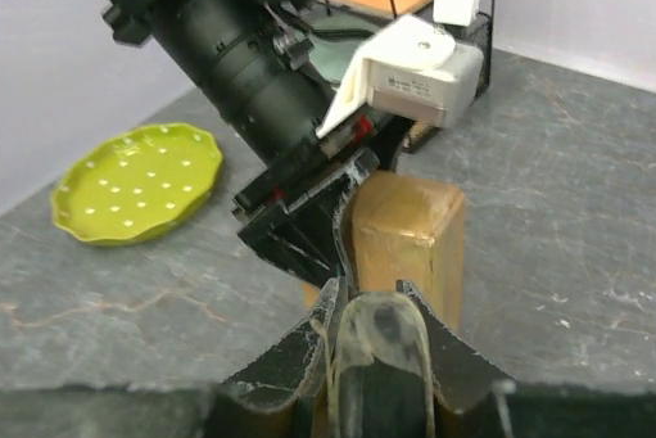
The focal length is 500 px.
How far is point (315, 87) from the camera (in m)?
0.268
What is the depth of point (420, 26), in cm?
22.1
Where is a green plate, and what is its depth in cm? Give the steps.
Pixel: (140, 184)
Opposite edges: (54, 221), (219, 152)
Apparent size = sqrt((219 - 54)^2 + (221 - 152)^2) = 179 px
Physical size: about 19.3 cm
Depth = focal length * physical size / apparent size = 500 * 19.3 / 179 = 53.9 cm
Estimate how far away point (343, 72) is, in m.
0.662
